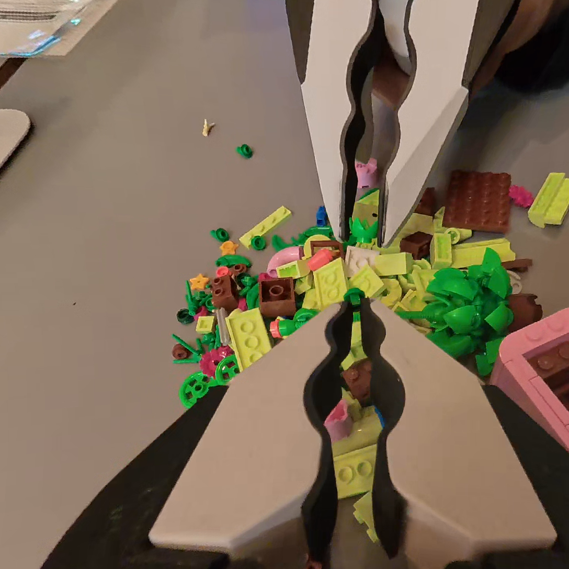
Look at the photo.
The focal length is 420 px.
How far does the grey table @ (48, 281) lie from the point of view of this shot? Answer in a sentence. The grey table @ (48, 281) appears at a camera distance of 10.5 inches.
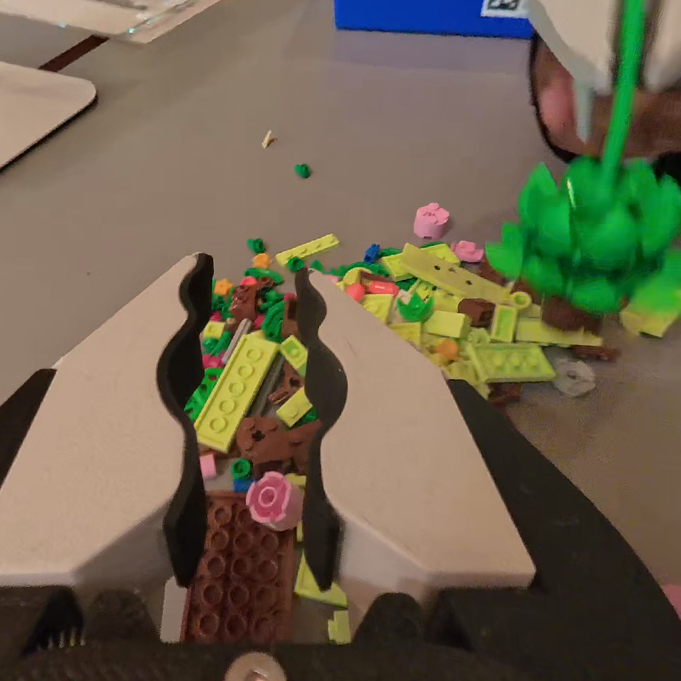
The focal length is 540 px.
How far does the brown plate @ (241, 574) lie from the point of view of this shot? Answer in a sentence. The brown plate @ (241, 574) appears at a camera distance of 6.6 inches.
